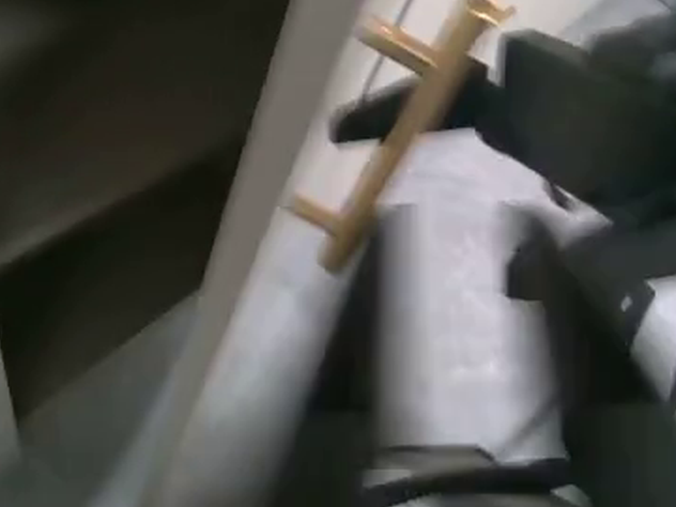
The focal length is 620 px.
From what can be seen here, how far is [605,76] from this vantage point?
0.207m

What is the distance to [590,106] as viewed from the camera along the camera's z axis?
21.3 cm

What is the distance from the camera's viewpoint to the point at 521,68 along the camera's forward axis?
0.761 ft

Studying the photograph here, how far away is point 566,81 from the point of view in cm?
21.8

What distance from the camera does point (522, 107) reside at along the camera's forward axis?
0.235 m

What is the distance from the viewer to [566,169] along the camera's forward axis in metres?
0.228

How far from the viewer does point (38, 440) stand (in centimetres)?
75.8
